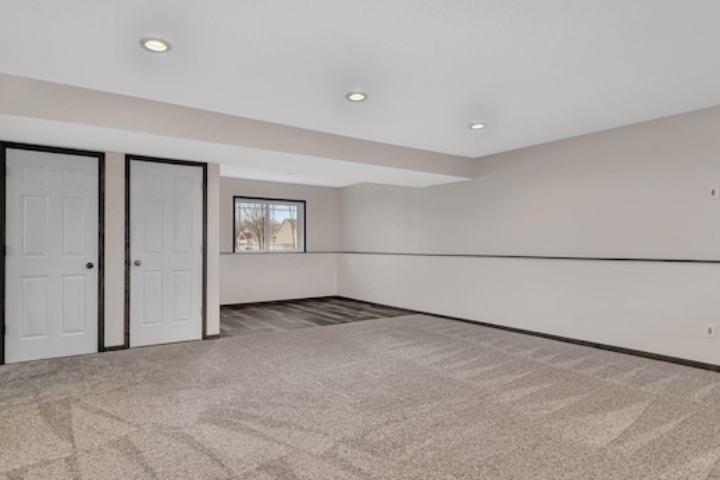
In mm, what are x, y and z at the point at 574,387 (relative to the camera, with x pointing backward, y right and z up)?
(-3407, 1699, -1178)

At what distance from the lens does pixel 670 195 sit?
4.42 m

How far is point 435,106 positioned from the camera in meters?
3.85

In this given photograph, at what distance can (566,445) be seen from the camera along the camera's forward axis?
7.86ft

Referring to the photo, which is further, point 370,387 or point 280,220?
point 280,220

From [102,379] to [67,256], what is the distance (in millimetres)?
1457

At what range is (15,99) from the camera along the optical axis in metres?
2.94

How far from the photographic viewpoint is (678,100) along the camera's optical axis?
12.9 ft

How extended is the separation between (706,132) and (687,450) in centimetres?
318

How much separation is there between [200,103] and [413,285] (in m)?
4.63

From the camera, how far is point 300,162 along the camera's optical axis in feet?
15.9

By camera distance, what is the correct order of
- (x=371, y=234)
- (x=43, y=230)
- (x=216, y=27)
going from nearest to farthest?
(x=216, y=27), (x=43, y=230), (x=371, y=234)

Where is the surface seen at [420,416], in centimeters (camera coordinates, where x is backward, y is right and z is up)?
(-273, 39, -116)

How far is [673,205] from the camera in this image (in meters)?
4.40

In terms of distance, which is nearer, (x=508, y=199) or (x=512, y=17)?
(x=512, y=17)

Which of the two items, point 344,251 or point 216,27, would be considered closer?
point 216,27

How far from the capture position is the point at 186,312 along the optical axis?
475 cm

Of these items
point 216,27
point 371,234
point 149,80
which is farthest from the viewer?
point 371,234

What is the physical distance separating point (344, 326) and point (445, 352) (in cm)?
175

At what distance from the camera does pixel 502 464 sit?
2172 millimetres

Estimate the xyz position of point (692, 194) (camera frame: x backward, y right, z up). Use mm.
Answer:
(-4268, 3221, 444)

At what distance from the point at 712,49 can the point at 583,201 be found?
2389 mm

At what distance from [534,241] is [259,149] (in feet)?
12.3
